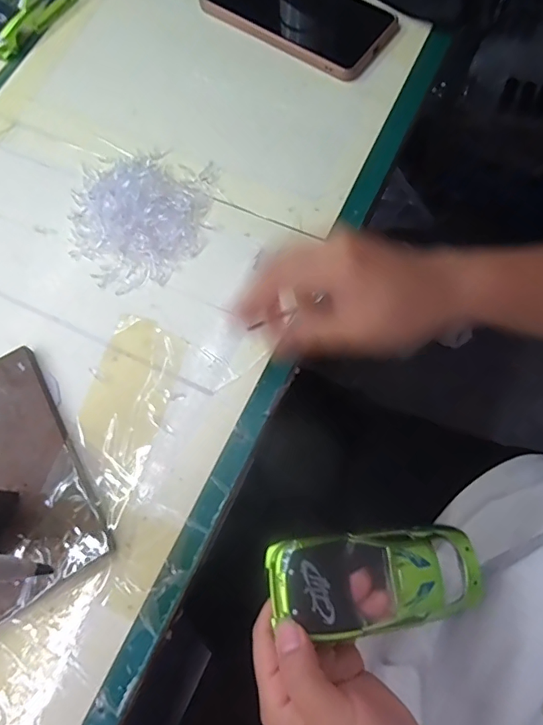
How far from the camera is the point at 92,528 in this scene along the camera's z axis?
291 mm

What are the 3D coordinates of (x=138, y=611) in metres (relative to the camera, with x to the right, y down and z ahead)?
(-0.078, 0.144, 0.284)

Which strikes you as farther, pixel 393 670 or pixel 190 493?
pixel 393 670

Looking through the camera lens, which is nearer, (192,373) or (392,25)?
(192,373)

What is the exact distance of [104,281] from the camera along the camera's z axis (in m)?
0.349

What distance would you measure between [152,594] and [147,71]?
40.3 centimetres

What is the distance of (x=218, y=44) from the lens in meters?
0.406

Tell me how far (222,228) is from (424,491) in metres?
0.363

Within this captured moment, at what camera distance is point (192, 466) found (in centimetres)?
30.7

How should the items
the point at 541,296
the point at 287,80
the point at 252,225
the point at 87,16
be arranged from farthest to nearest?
1. the point at 87,16
2. the point at 287,80
3. the point at 252,225
4. the point at 541,296

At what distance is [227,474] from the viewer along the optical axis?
306 mm

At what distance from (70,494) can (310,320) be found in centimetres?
18.1

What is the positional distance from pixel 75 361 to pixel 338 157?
0.809 feet

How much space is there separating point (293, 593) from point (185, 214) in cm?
26.2

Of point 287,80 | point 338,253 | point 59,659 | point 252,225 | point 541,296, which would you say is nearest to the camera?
point 338,253

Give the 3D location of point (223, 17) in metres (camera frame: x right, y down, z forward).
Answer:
(-0.041, -0.296, 0.410)

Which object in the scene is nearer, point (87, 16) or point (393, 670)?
point (393, 670)

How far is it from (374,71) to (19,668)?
481 mm

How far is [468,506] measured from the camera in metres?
0.412

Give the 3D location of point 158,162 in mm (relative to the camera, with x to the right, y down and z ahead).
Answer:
(-88, -156, 373)

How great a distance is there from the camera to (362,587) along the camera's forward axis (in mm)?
265

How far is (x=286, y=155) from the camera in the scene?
37.5 cm

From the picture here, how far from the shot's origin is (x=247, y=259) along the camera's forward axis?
0.348 metres
